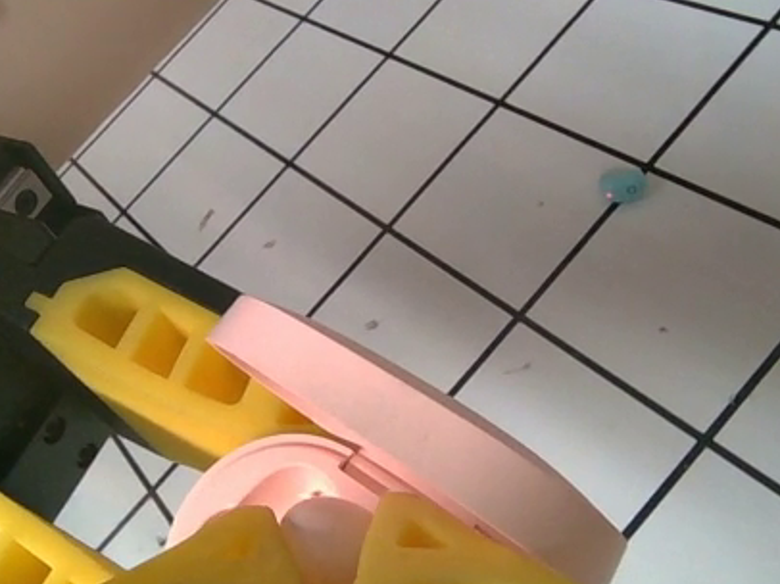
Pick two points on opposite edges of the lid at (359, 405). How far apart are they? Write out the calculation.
True span ≈ 5.7 cm
Endpoints: (220, 321), (617, 560)
Span in the image = √((617 - 220)² + (560 - 321)²) = 463 px
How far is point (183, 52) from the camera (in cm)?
63.6
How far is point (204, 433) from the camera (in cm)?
13.1
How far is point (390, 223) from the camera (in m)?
0.441
